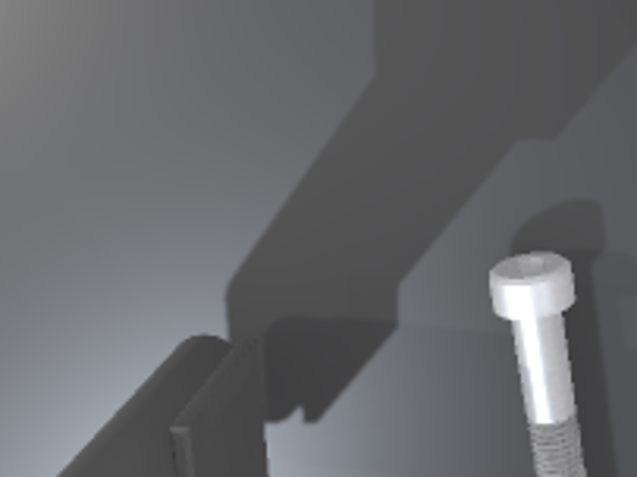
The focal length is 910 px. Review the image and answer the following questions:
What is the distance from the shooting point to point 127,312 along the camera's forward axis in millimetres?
120

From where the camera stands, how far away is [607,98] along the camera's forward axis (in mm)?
96

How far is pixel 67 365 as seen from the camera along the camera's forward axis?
124 millimetres

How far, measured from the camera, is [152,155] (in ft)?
0.368

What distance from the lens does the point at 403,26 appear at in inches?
3.92

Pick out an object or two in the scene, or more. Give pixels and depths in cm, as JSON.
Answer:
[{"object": "bolt", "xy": [547, 396], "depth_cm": 10.1}]

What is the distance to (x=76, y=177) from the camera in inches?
4.54

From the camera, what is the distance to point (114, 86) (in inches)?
4.35

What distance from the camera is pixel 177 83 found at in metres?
0.108
